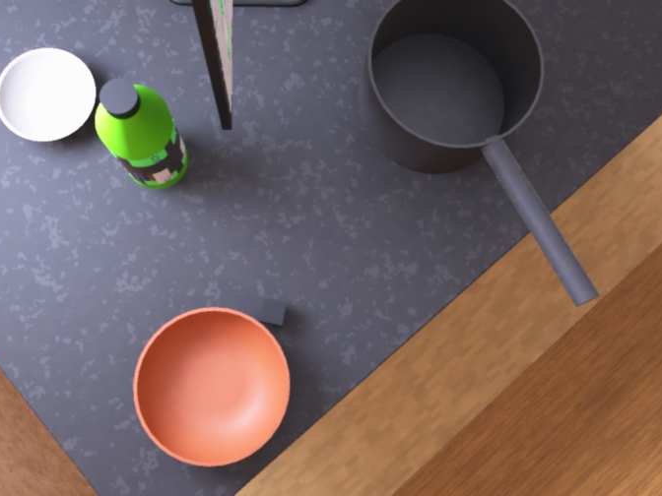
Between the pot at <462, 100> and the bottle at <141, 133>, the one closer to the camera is the bottle.
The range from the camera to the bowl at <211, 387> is 24.4in.
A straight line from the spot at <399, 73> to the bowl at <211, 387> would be 15.4in long.
